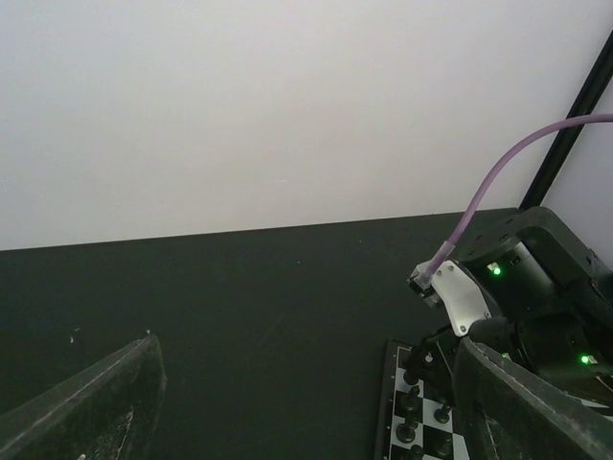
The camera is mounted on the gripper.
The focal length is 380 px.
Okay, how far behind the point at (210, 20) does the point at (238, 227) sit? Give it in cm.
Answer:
about 21.1 cm
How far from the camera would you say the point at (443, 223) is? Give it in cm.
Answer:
about 77.4 cm
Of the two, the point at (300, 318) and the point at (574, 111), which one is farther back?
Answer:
the point at (574, 111)
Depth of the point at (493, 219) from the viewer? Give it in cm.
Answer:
about 82.3 cm
